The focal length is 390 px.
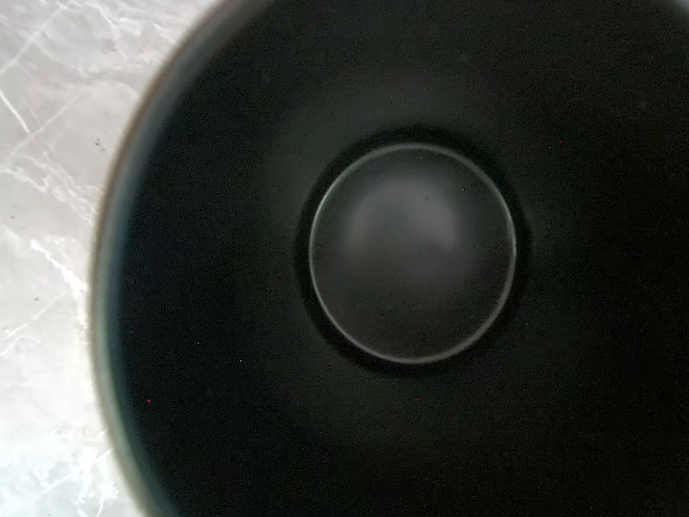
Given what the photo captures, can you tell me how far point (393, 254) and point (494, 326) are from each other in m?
0.041

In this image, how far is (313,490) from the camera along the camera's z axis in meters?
0.069

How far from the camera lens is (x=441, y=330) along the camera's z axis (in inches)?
5.20

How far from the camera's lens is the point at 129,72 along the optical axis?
144 mm

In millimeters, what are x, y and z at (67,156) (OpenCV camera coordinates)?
(-95, -33, 150)

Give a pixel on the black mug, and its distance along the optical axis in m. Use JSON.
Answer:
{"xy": [413, 253], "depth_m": 0.131}

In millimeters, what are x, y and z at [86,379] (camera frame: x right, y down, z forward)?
(-94, 42, 158)

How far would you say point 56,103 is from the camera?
14.9 centimetres

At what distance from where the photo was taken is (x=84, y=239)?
0.152 m

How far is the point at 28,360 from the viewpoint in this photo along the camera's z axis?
160 mm

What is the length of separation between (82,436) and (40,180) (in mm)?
89

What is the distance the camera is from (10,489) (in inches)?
6.55

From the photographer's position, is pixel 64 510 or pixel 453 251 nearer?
pixel 453 251

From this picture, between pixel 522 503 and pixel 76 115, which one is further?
pixel 76 115

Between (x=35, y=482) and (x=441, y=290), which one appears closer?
(x=441, y=290)

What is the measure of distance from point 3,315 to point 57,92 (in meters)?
0.078

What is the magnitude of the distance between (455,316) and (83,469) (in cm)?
15.1

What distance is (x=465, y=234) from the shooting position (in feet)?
0.420
